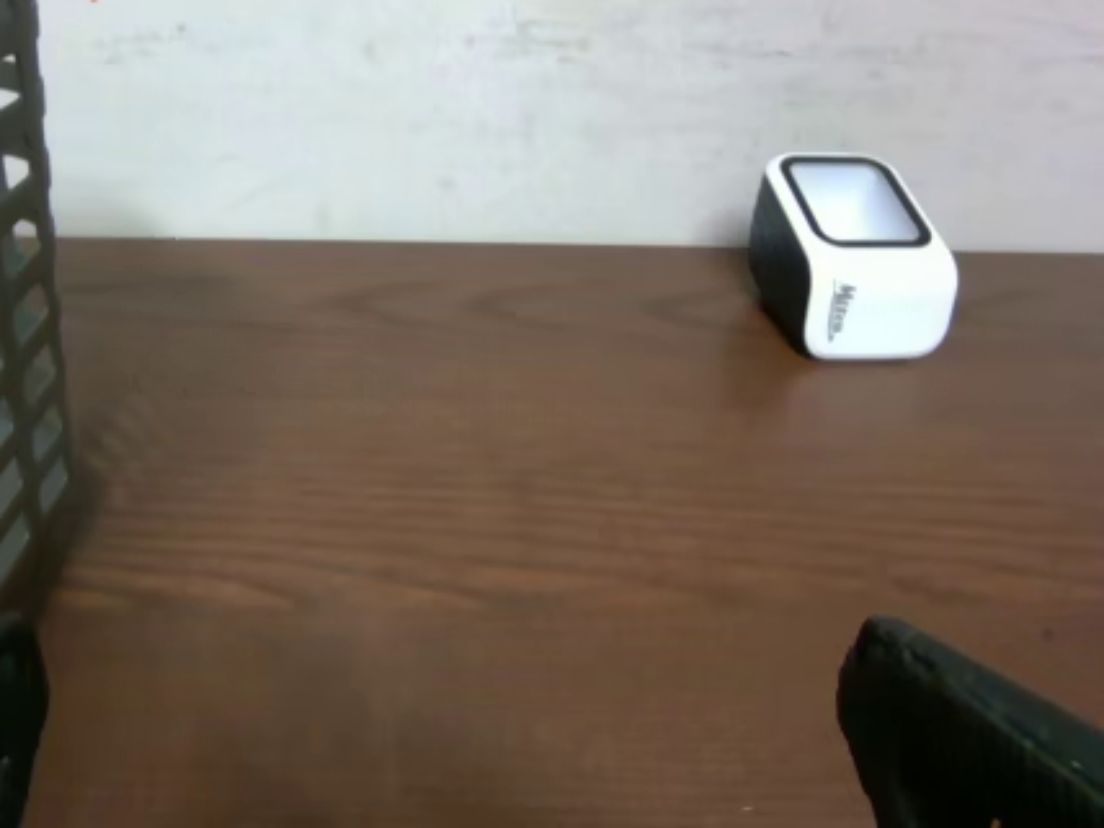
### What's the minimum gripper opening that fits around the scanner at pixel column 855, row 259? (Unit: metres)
0.114

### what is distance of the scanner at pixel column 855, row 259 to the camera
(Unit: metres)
0.453

